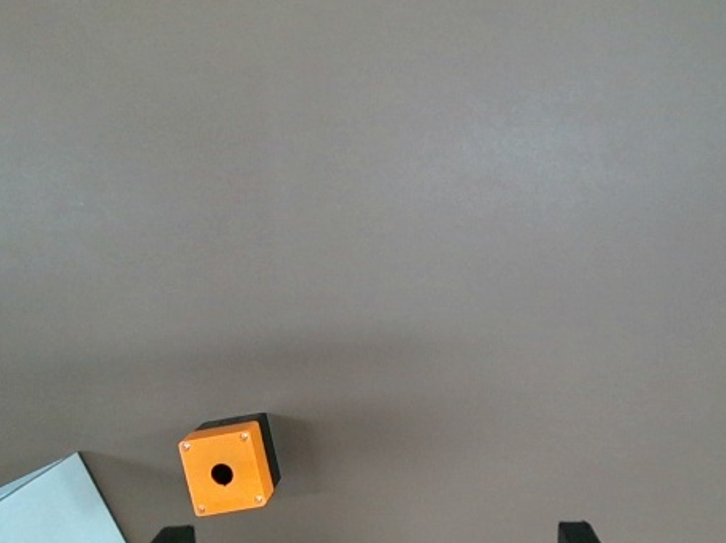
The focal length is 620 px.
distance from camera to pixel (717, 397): 59.1 cm.
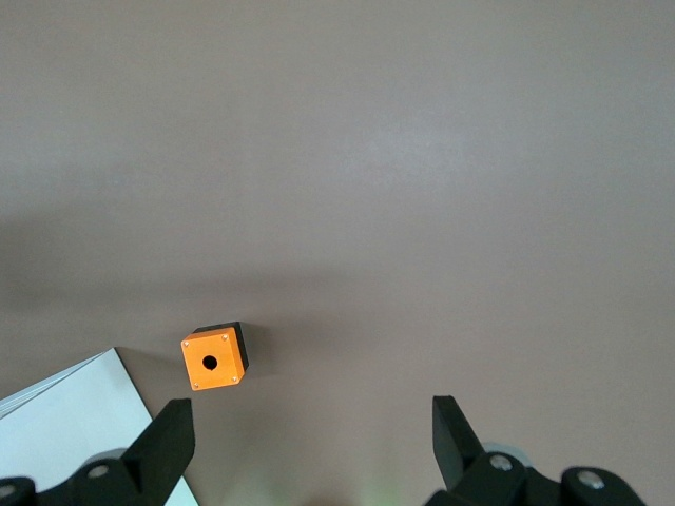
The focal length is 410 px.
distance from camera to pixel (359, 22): 57.7 cm.
